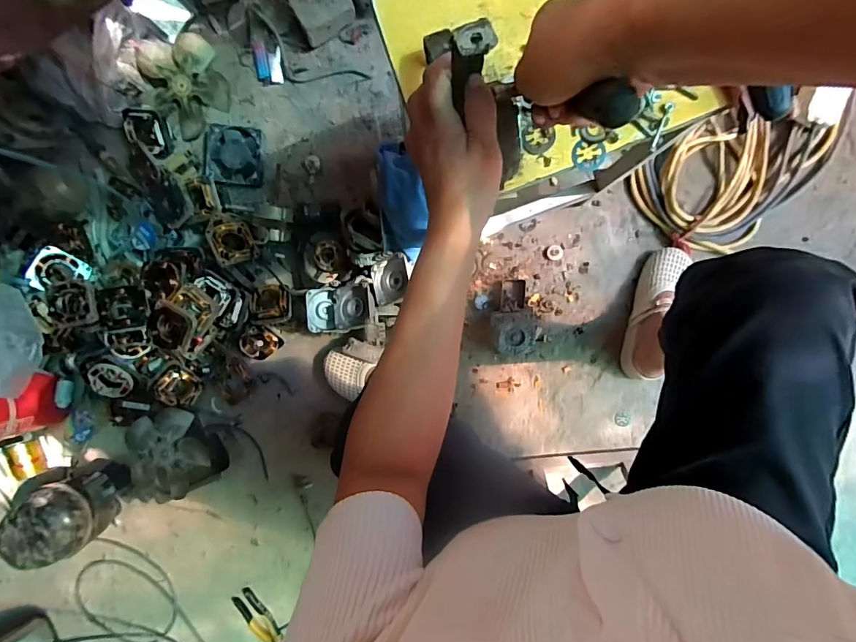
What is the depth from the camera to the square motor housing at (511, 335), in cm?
85.0
